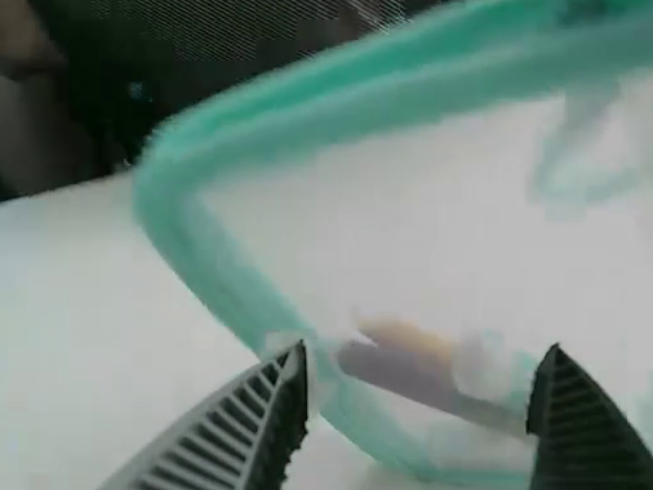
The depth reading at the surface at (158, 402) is 30cm.
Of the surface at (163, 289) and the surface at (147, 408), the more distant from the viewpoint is the surface at (163, 289).
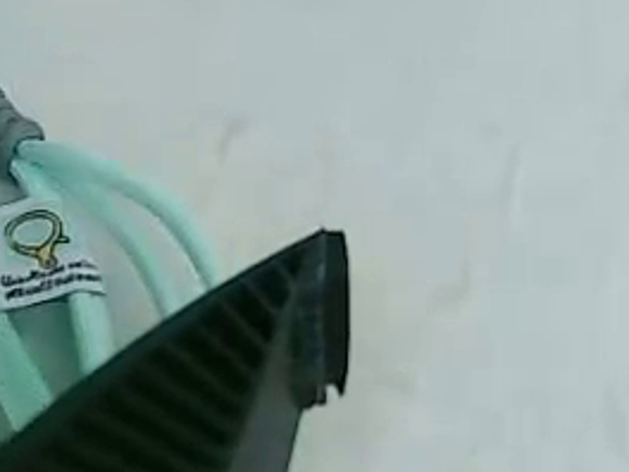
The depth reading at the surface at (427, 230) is 28cm.
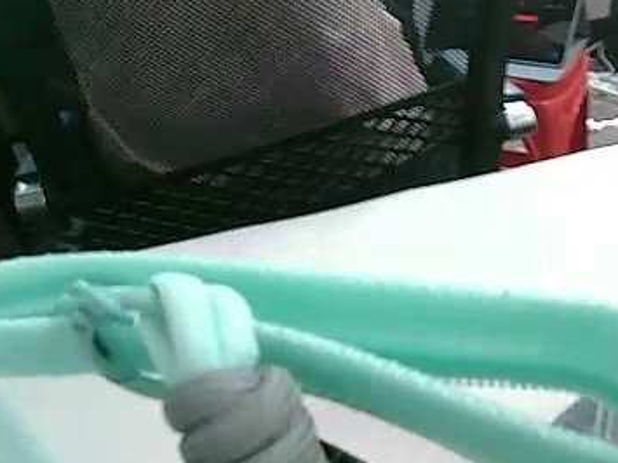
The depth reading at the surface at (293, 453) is 11cm.
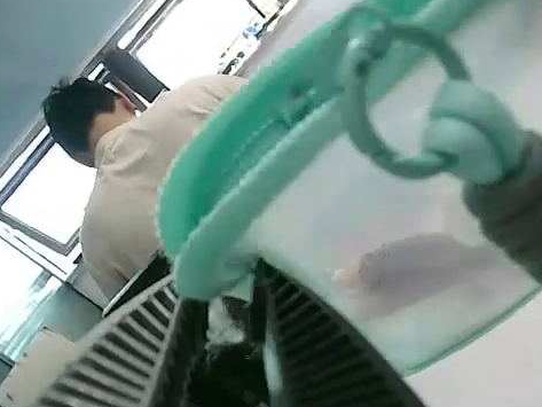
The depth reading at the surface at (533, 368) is 35cm.
